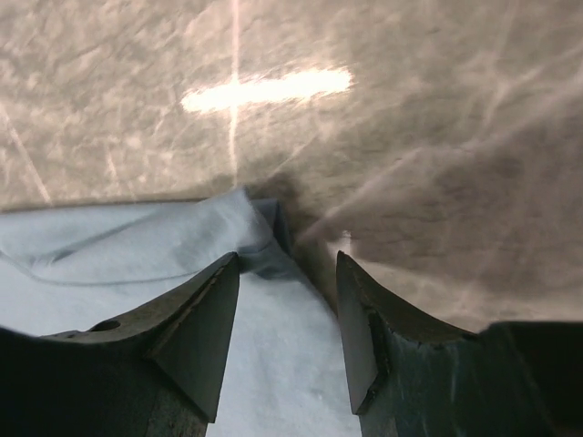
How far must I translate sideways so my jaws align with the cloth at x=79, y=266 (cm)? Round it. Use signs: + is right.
-12
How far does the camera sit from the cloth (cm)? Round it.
20
